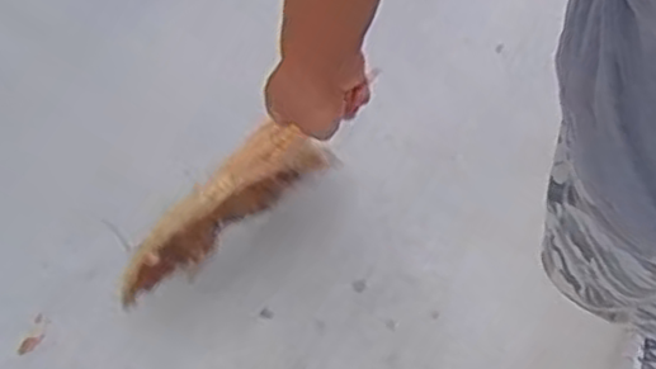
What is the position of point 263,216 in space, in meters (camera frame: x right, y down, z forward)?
(-0.109, 0.058, 1.507)

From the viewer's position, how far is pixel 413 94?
1558 millimetres

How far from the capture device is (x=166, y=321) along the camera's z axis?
1.445m

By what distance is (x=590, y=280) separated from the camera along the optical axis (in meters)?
0.840

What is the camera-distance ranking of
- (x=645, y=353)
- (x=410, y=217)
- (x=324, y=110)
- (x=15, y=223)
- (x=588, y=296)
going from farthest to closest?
(x=15, y=223) > (x=410, y=217) > (x=645, y=353) > (x=588, y=296) > (x=324, y=110)

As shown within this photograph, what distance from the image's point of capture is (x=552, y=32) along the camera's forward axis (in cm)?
158.4

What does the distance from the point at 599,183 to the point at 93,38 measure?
1.492m

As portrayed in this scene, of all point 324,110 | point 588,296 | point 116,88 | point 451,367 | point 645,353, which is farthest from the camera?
point 116,88

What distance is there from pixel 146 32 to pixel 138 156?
306mm

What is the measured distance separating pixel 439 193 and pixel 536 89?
0.929 feet

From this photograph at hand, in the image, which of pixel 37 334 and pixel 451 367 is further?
pixel 37 334

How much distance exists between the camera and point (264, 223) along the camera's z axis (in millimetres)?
1504

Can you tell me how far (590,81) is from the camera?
1.948 ft

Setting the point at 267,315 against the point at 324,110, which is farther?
the point at 267,315

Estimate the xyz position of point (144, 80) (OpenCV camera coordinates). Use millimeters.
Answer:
(-379, -215, 1910)

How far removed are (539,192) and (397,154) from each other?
268 millimetres

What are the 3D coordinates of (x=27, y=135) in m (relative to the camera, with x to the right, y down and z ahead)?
(-0.587, -0.091, 1.828)

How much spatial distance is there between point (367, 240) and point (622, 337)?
474 mm

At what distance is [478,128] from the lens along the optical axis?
60.51 inches

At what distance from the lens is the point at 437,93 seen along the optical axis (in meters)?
1.563

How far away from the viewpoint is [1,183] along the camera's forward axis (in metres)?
1.779

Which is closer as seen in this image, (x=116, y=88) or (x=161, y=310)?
(x=161, y=310)

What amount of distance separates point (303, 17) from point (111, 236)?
3.784ft
